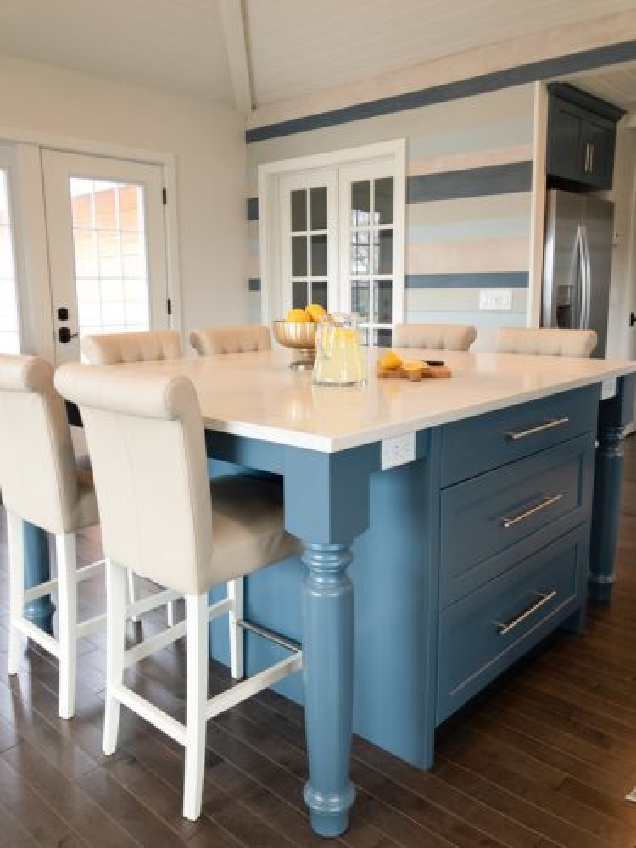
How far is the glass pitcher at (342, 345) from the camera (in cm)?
193.5
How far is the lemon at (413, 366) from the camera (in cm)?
215.2
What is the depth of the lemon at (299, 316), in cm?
239.6
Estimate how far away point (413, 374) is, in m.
2.164
